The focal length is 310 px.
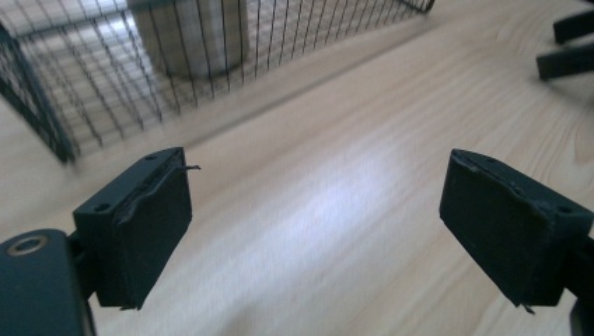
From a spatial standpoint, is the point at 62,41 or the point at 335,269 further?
the point at 62,41

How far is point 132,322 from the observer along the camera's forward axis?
0.461ft

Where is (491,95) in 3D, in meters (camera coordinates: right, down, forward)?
(0.166, -0.062, 0.259)

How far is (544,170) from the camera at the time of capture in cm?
21.3

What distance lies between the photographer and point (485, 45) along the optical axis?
306mm

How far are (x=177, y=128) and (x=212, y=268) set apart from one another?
0.343 feet

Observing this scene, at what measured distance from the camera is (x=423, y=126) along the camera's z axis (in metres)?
0.230

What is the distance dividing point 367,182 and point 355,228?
1.36 inches

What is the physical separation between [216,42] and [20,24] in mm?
200

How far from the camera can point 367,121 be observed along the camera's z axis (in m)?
0.229

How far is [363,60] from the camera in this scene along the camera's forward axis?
27.5cm

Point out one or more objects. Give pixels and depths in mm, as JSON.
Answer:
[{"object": "cup", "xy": [188, 38], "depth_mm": 215}]

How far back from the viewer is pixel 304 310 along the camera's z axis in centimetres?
14.9

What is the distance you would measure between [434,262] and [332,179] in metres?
0.075

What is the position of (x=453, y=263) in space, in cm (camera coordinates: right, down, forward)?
(8.6, 5.3, 16.7)

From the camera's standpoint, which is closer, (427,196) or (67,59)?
(427,196)

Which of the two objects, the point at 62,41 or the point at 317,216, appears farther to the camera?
the point at 62,41

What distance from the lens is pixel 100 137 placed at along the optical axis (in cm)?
20.1
